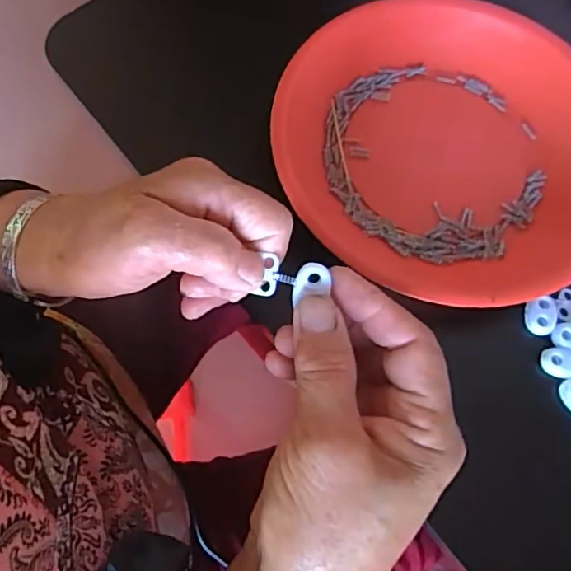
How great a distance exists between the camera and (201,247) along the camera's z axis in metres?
0.214

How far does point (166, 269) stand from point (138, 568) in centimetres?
11.8

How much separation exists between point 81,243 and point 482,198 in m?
0.235

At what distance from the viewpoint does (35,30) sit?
1326 mm

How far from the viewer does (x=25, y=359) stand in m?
0.266

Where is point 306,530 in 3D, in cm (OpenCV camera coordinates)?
(0.6, 8.4, 20.0)

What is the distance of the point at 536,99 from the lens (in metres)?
0.360

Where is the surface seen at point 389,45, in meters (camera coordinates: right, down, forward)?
(0.064, -0.152, 0.356)

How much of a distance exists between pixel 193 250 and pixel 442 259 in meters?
0.163

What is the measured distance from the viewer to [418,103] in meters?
0.357

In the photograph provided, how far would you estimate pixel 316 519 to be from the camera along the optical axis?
0.653ft

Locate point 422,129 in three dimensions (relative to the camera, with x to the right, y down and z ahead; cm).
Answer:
(8.2, -9.6, 35.0)

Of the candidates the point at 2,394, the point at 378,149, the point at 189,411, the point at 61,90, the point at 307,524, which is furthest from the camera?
the point at 61,90

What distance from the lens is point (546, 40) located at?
1.170 ft

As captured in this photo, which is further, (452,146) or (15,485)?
(452,146)

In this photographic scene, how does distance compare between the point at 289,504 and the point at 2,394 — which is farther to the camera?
the point at 2,394

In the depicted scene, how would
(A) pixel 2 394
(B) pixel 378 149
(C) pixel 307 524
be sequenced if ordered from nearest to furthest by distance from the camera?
(C) pixel 307 524, (A) pixel 2 394, (B) pixel 378 149

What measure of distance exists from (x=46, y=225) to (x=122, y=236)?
5.0 cm

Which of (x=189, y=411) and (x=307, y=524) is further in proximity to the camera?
(x=189, y=411)

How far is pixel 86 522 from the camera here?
0.815ft

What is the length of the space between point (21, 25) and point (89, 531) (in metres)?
1.446

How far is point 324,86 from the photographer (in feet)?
1.116

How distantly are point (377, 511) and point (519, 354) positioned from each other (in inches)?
6.46
